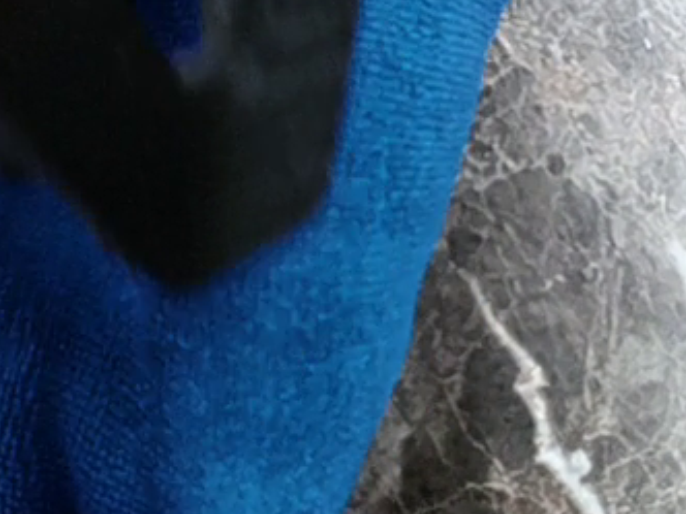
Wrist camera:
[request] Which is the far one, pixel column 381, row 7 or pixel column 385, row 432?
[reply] pixel column 385, row 432
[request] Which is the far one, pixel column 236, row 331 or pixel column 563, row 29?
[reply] pixel column 563, row 29
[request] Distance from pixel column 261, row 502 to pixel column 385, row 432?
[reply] 3.8 cm
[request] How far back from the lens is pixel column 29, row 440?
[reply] 7.6 cm
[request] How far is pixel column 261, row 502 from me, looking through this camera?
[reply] 8.3 cm
